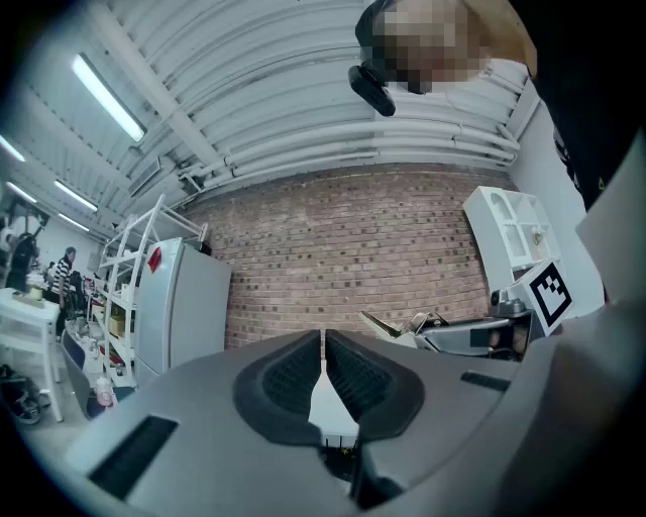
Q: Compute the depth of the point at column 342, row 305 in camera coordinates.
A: Around 1.121 m.
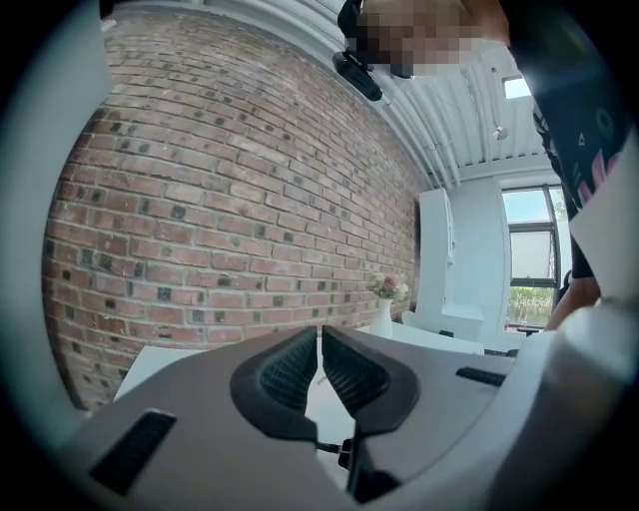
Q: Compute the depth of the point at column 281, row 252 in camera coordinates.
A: Around 0.555 m.
